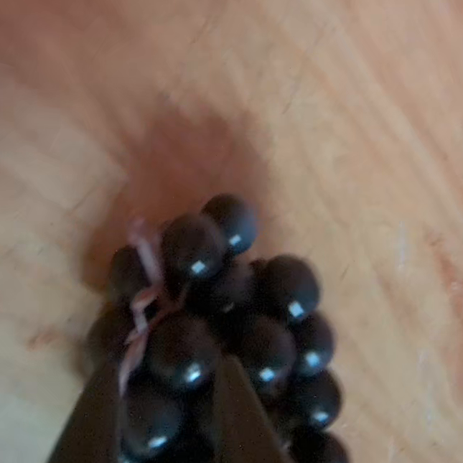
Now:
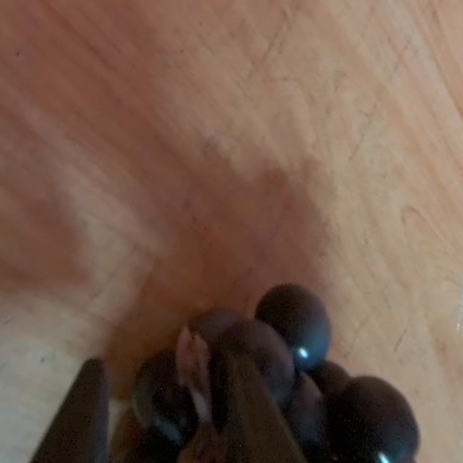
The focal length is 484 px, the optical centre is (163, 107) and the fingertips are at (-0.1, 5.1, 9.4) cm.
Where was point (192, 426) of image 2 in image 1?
[146, 282]
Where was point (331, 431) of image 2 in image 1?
[258, 295]
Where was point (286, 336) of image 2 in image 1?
[221, 224]
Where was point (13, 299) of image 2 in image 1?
[17, 201]
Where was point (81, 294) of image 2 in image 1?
[67, 203]
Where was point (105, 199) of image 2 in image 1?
[82, 132]
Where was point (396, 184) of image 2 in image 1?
[327, 136]
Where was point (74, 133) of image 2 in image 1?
[57, 81]
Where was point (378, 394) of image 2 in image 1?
[290, 262]
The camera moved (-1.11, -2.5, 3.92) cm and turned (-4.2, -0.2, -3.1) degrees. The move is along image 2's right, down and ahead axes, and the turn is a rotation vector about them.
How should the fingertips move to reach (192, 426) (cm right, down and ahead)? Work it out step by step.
Same point in image 1: (146, 282)
Lens distortion: small
Without the rotation = (146, 282) rotated by (4.2, 0.2, 3.1) degrees = (140, 242)
Disparity in y = 242 − 426 = -184 px
Pixels from centre = 242 − 107 = 135 px
Depth = (focal length × move down − pixels from centre × move ahead) ÷ disparity = (484 × (-2.5) − 135 × 3.92) ÷ (-184) = (-1210 − 529.2) ÷ (-184) = -1739.2 ÷ (-184) = 9.5 cm
Right of the camera ≈ 0.5 cm
Down from the camera ≈ 5.9 cm
Offset = (right, down, depth) − fingertips = (0.5, 5.9, 9.5) − (-0.1, 5.1, 9.4) = (0.6, 0.8, 0.1) cm
Between the fingers? yes
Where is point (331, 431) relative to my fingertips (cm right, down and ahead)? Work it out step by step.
Same point in image 1: (258, 295)
Lens distortion: small
Without the rotation = (258, 295) rotated by (4.2, 0.2, 3.1) degrees = (248, 260)
Disparity in y = 260 − 431 = -171 px
Pixels from centre = 260 − 107 = 153 px
Depth = (focal length × move down − pixels from centre × move ahead) ÷ disparity = (484 × (-2.5) − 153 × 3.92) ÷ (-171) = (-1210 − 599.76) ÷ (-171) = -1809.76 ÷ (-171) = 10.6 cm
Right of the camera ≈ 3.7 cm
Down from the camera ≈ 6.7 cm
Offset = (right, down, depth) − fingertips = (3.7, 6.7, 10.6) − (-0.1, 5.1, 9.4) = (3.8, 1.6, 1.2) cm
Between the fingers? no
